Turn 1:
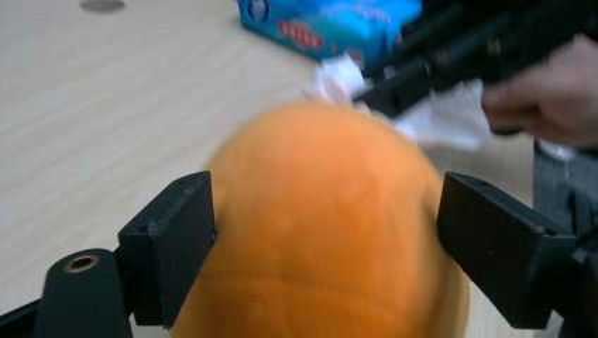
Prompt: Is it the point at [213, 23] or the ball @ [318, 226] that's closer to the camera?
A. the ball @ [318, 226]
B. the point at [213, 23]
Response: A. the ball @ [318, 226]

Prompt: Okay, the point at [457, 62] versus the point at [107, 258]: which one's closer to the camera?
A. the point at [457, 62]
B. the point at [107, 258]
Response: B. the point at [107, 258]

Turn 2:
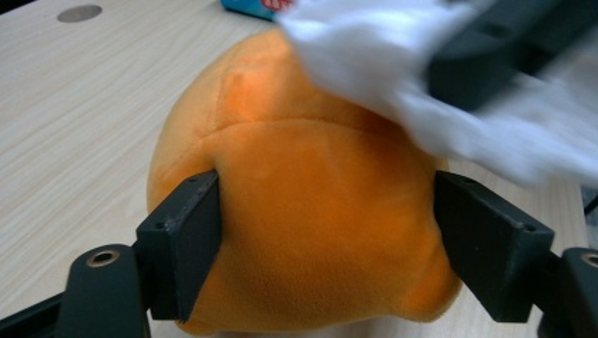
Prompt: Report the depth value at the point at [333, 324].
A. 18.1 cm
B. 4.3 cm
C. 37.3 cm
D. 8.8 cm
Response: D. 8.8 cm

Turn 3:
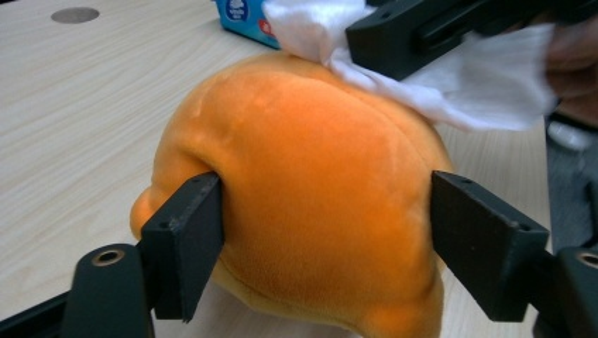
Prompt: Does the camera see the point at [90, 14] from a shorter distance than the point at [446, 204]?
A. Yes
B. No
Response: B. No

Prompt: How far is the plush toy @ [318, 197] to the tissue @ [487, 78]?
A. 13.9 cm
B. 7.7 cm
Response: B. 7.7 cm

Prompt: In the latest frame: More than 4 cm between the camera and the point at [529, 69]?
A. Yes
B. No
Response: A. Yes

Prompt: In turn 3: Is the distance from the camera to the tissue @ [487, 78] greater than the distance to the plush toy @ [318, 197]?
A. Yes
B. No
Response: A. Yes

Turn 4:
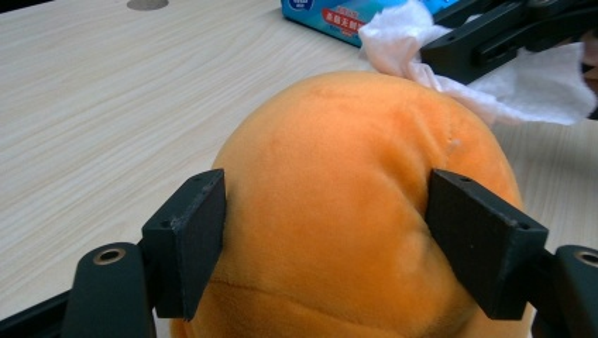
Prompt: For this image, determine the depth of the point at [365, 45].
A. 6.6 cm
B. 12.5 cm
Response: B. 12.5 cm

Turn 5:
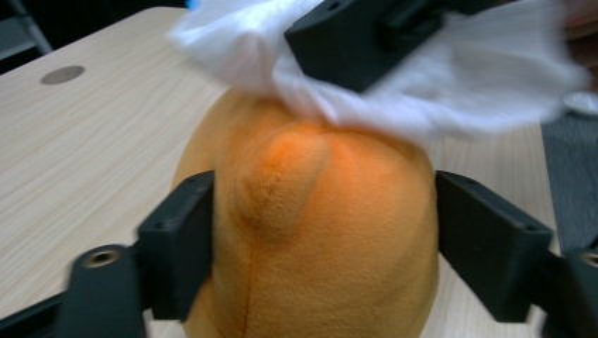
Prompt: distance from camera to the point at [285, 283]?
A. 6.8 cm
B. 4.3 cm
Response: A. 6.8 cm

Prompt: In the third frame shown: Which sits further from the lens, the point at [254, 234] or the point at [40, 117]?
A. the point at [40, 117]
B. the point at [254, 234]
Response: A. the point at [40, 117]

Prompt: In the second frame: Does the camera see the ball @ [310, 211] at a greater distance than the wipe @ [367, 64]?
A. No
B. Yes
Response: B. Yes

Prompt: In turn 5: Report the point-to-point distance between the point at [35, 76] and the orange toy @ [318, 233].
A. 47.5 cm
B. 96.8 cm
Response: A. 47.5 cm

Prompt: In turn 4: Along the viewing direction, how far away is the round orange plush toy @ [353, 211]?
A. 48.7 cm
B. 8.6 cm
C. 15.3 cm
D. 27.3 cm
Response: B. 8.6 cm

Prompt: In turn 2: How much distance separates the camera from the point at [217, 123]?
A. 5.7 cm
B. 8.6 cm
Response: B. 8.6 cm

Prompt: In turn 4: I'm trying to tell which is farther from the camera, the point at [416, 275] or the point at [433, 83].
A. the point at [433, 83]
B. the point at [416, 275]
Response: A. the point at [433, 83]

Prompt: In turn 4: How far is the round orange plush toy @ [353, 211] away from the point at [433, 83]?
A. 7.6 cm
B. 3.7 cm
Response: A. 7.6 cm

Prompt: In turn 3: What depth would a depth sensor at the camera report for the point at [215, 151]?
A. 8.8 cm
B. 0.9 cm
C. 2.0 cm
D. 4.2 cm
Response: A. 8.8 cm

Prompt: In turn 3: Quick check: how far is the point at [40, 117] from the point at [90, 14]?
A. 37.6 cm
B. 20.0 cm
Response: B. 20.0 cm

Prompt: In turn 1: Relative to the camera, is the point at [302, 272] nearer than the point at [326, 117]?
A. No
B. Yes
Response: B. Yes

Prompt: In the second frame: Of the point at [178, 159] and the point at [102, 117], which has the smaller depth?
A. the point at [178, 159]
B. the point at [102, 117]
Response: A. the point at [178, 159]

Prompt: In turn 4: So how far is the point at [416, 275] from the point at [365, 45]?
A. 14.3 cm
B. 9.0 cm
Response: B. 9.0 cm

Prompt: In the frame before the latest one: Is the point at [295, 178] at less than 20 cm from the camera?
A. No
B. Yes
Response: B. Yes

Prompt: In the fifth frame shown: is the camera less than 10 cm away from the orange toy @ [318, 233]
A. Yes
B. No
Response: A. Yes

